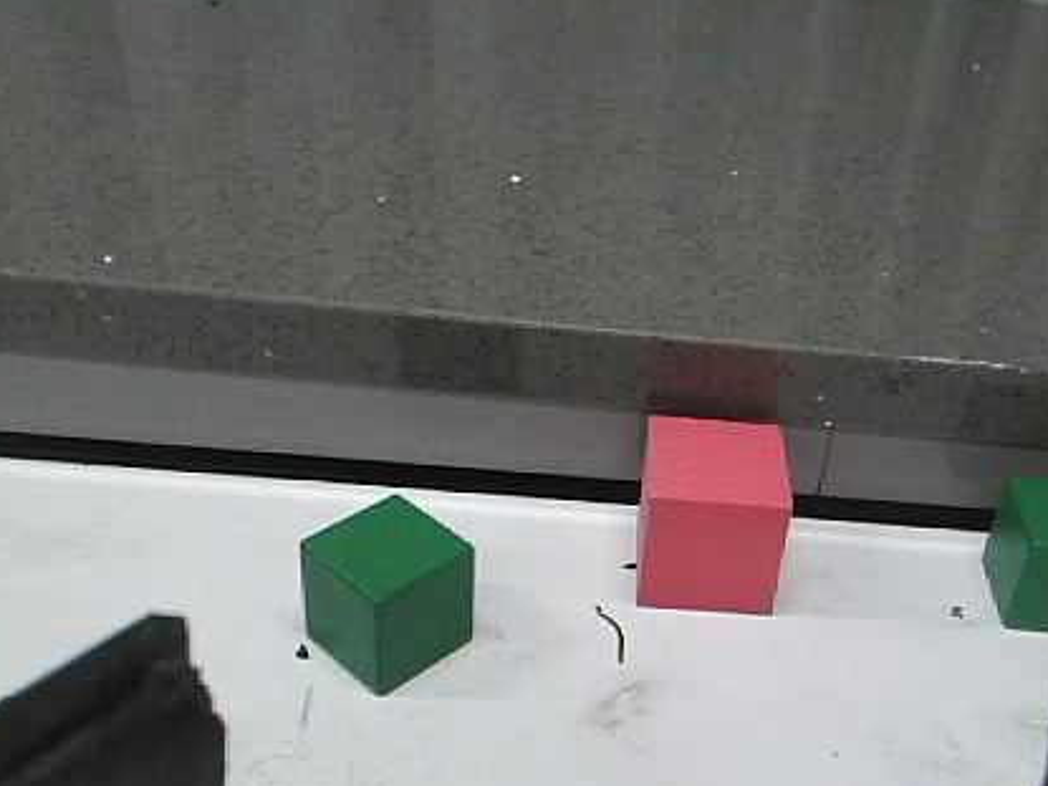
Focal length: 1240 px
Sweeping your eyes left to right across the picture, which one do you see second, the green cube seen at (390, 574) or the pink cube seen at (715, 486)? the pink cube
If I put my fingers on the right side of the pink cube seen at (715, 486), from the camera's view, are they between the pink cube seen at (715, 486) and the green cube seen at (390, 574)? no
